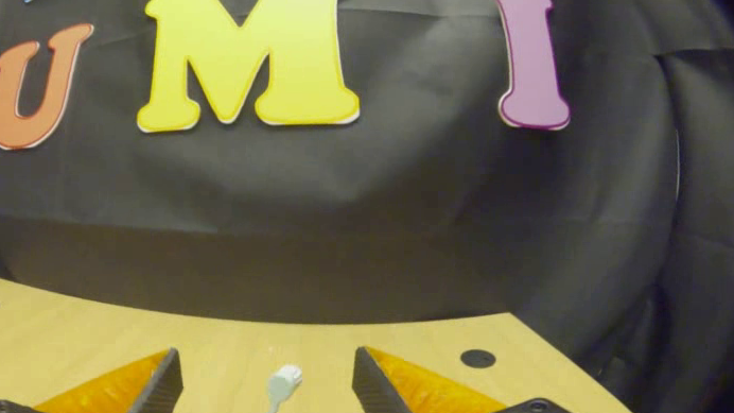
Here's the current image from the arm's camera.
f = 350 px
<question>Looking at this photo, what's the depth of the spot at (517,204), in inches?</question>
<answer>Approximately 20.7 in.</answer>
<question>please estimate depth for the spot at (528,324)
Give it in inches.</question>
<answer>Approximately 23.2 in.</answer>
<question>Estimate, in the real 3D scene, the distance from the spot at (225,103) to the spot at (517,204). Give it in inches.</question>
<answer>Approximately 19.5 in.</answer>
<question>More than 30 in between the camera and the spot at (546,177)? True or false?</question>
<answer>False.</answer>
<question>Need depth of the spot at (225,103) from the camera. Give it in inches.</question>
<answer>Approximately 18.1 in.</answer>
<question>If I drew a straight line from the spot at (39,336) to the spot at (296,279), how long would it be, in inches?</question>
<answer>Approximately 17.4 in.</answer>
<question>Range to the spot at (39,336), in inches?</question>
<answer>Approximately 11.7 in.</answer>
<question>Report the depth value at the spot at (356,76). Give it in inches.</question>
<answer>Approximately 18.6 in.</answer>
